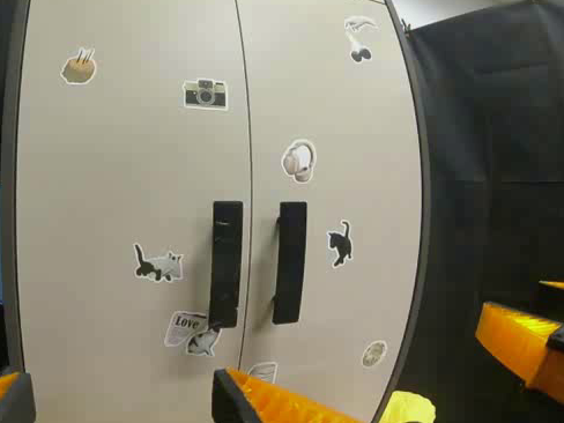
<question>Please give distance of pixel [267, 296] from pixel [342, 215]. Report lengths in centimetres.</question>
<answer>I'd say 14.1 cm.</answer>
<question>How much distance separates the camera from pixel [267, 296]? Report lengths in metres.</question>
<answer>About 0.422 m from the camera.</answer>
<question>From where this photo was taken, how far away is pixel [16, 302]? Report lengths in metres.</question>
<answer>Looks like 0.309 m.</answer>
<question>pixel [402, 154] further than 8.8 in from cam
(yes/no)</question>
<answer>yes</answer>
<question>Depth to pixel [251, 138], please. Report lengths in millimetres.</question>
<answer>I'd estimate 410 mm.</answer>
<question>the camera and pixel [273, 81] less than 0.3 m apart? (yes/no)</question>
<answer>no</answer>
